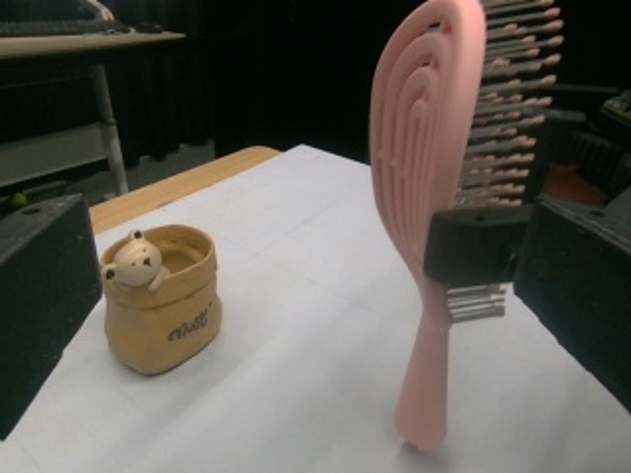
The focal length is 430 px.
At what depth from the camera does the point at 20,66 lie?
3.085 feet

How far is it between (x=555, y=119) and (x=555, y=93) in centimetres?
2.3

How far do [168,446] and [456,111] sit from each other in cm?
24.1

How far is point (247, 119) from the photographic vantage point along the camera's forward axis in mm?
1565

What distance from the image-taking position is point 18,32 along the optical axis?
1.214m

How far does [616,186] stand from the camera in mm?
156

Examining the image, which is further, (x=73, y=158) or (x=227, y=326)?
(x=73, y=158)

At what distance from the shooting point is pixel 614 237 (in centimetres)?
7.1

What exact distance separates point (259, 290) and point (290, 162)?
0.989ft

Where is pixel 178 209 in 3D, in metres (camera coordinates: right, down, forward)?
(-0.163, -0.031, 0.496)

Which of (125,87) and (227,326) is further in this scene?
(125,87)

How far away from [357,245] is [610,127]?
29.9 cm

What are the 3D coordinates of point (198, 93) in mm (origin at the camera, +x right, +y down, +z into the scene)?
(-686, -832, 2448)

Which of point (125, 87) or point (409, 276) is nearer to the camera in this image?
point (409, 276)

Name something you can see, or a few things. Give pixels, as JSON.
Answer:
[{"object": "brush", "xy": [419, 178]}]

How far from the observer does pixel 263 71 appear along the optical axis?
1486 millimetres

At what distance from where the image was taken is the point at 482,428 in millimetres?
278

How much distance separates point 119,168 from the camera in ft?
5.775
